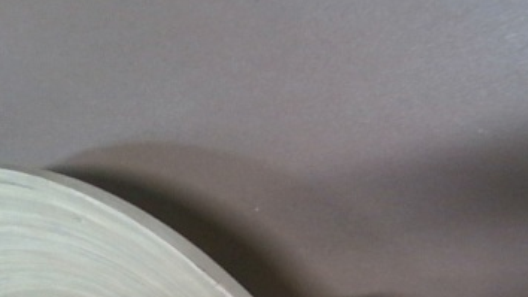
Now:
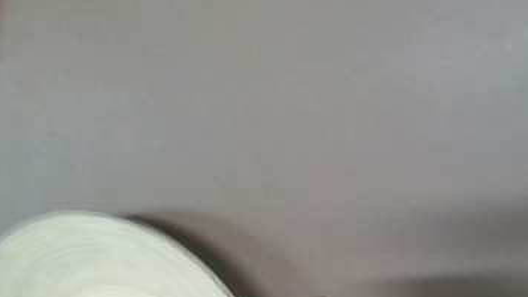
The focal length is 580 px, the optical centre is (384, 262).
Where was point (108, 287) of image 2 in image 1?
out of view
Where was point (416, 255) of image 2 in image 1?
out of view
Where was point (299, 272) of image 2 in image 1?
[369, 223]
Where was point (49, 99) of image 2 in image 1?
out of view
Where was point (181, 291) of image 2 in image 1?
[143, 295]
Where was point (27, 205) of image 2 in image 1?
out of view
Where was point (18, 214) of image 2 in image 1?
out of view
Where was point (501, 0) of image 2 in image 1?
out of view
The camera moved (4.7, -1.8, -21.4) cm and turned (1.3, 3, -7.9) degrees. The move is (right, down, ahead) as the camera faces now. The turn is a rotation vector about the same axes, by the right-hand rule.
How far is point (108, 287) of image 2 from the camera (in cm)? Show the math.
In image 1: out of view, so can't triangulate
Depth by eye ~ 45.2 cm
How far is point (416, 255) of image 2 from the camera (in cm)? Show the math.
In image 1: out of view, so can't triangulate
Depth by eye ~ 38.9 cm
